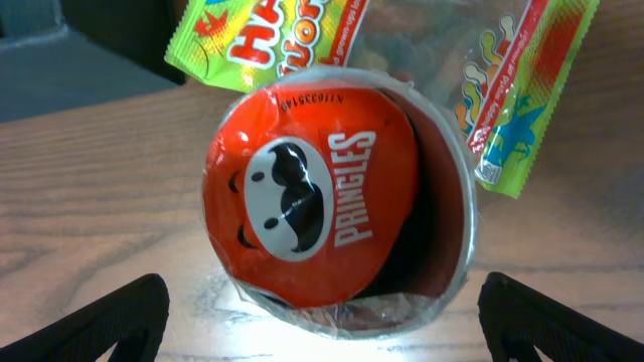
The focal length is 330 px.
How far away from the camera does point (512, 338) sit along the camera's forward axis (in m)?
0.082

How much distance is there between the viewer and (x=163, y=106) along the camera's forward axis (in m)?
0.189

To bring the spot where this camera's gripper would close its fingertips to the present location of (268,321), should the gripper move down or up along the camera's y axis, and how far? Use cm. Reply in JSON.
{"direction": "down", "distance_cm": 4.6}

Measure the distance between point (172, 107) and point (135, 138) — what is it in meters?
0.029

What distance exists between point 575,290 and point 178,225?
0.725 ft

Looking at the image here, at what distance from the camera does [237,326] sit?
0.618 ft

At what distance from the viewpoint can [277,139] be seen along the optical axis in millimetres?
71

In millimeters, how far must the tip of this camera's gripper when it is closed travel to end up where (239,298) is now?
107

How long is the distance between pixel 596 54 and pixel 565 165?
0.059m

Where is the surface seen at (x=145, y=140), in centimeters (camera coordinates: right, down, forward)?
(-10.2, -2.3, 19.1)

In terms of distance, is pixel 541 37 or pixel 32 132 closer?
pixel 541 37

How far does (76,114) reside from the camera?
195mm

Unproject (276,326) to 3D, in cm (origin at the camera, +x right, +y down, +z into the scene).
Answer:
(-2.4, 8.4, 18.6)

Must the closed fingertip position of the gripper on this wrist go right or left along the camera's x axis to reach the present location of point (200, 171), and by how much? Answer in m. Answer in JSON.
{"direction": "left", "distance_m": 0.068}

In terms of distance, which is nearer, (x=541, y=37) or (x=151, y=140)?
(x=541, y=37)

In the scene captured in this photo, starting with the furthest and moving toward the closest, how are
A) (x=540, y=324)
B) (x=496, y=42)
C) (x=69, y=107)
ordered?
1. (x=69, y=107)
2. (x=496, y=42)
3. (x=540, y=324)

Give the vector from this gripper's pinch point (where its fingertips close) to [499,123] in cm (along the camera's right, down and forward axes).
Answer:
(8.4, -6.1, 5.6)

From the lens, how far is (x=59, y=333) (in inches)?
2.37

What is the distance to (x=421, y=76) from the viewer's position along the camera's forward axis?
0.147 metres

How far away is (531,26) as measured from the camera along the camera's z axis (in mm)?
145

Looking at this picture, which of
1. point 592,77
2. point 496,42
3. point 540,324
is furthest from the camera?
point 592,77

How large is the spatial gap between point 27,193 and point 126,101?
0.281ft

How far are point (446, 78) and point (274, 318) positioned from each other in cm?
15.5

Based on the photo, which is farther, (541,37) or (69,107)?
(69,107)

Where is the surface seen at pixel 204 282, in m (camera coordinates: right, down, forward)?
(-0.067, 0.060, 0.190)

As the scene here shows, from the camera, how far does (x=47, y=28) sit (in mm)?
114

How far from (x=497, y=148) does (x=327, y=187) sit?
11.6 centimetres
